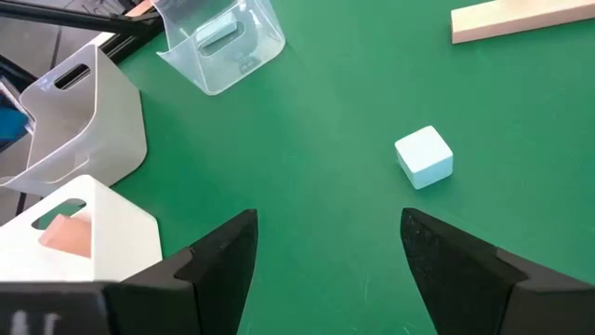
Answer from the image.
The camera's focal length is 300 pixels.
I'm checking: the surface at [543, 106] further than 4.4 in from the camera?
Yep.

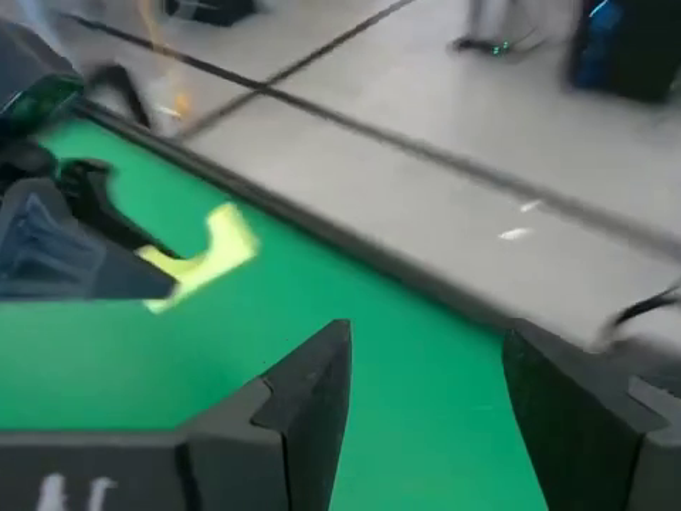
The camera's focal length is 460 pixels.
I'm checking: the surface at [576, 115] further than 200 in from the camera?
Nope.

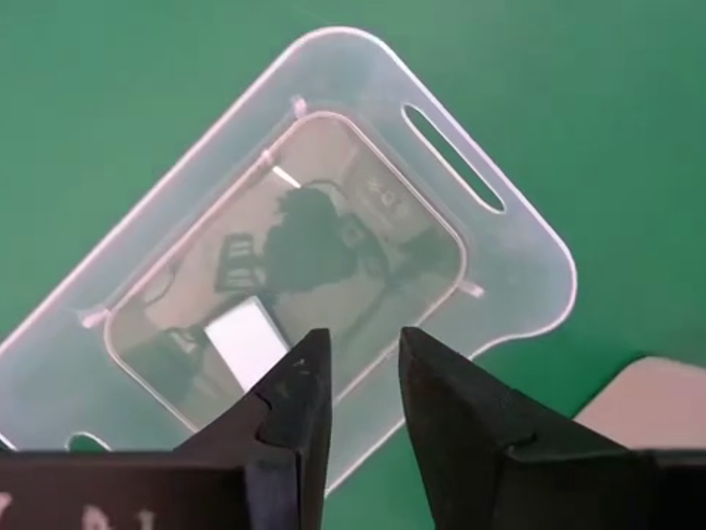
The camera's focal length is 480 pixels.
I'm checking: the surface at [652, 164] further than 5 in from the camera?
Yep.

